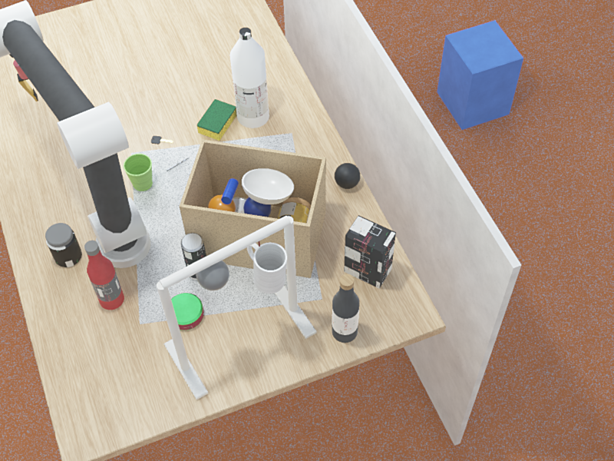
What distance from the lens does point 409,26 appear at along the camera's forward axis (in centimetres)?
389.9

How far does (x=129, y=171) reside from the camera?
7.567ft

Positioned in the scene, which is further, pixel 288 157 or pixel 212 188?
pixel 212 188

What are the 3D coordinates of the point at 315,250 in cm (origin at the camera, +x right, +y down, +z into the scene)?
(2.1, 4.8, 218.7)

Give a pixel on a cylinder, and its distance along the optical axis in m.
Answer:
[229,191], 2.103 m

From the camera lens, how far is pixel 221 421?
9.491ft

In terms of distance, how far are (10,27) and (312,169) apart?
76.2 cm

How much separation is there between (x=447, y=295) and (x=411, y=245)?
216mm

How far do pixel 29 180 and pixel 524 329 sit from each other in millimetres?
1696

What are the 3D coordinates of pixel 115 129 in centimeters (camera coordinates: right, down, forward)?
(-37.2, -19.6, 174.6)

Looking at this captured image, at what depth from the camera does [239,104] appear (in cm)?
238.2

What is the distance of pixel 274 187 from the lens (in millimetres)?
2146

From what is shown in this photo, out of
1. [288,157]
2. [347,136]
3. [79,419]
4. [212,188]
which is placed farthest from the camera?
[347,136]

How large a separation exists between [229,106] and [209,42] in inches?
11.53

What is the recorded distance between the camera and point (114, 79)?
255.2 centimetres

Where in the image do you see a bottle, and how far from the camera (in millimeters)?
[103,277], 2016 millimeters

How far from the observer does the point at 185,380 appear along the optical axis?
2.018 m

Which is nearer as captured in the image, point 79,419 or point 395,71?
point 79,419

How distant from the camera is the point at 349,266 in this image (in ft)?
7.049
